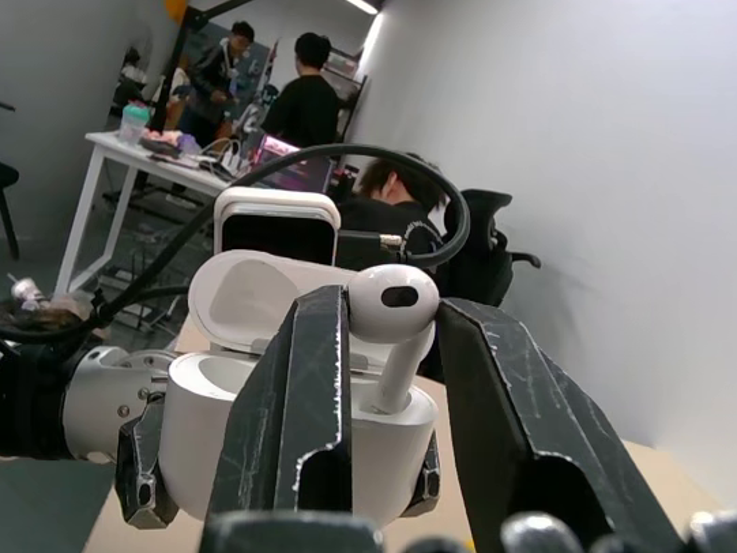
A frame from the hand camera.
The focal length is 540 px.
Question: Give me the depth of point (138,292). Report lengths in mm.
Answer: 270 mm

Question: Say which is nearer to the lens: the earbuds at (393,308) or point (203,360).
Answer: the earbuds at (393,308)

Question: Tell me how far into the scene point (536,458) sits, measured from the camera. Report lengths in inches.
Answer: 2.4 in

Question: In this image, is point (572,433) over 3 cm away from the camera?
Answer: yes

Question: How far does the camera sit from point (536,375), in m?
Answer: 0.071 m

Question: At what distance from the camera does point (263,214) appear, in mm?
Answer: 189 mm

